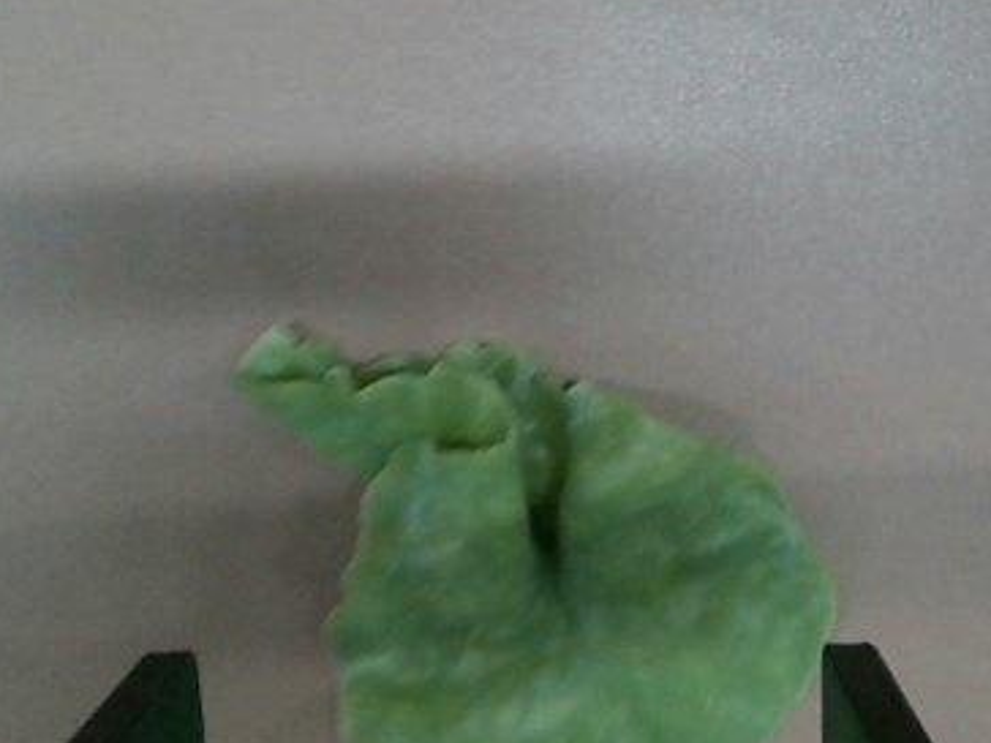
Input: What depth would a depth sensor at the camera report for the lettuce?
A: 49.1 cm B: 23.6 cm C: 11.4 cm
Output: B: 23.6 cm
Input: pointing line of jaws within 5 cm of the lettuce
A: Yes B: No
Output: A: Yes
